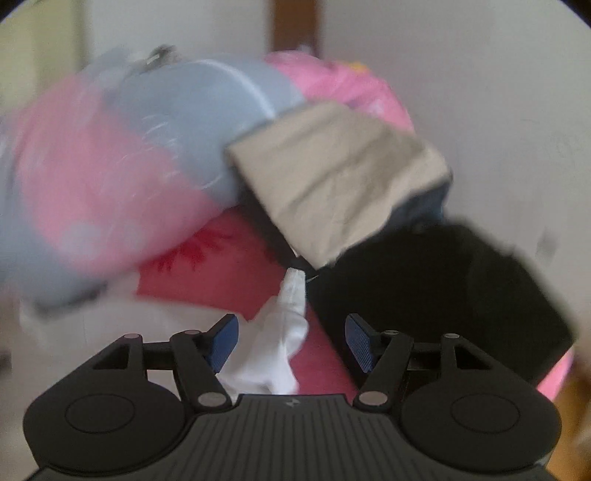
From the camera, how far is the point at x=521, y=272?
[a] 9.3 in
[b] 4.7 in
a

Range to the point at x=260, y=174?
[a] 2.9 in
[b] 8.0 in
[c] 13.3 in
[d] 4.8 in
c

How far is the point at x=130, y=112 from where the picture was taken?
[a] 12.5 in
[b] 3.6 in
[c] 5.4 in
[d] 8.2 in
a

